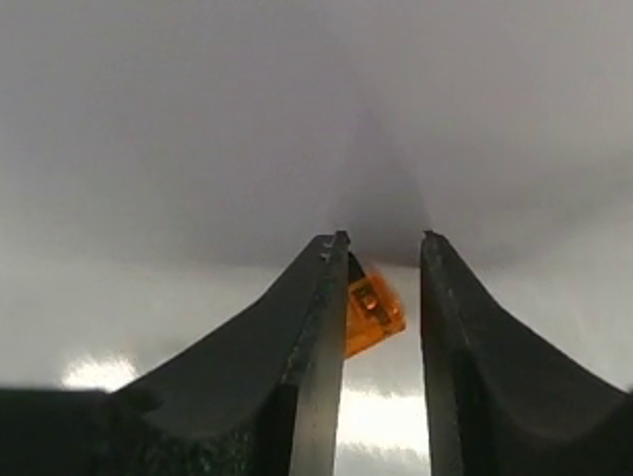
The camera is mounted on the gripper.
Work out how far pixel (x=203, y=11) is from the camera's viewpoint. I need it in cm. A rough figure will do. 14 centimetres from the camera.
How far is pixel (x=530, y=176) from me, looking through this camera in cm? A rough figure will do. Around 15 centimetres.
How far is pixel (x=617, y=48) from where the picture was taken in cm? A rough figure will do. Roughly 14 centimetres.
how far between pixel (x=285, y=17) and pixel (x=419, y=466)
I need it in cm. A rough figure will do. I get 9 centimetres.
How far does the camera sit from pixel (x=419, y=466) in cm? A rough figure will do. About 17 centimetres from the camera.
